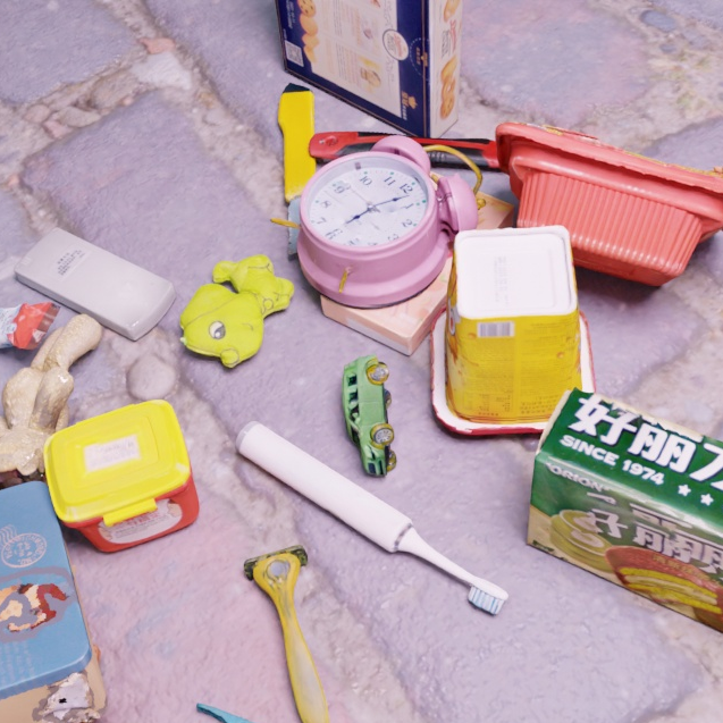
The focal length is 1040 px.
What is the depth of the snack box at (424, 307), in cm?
82.3
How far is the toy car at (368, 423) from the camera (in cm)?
73.8
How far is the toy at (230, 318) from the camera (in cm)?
81.1
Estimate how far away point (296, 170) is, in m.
0.893
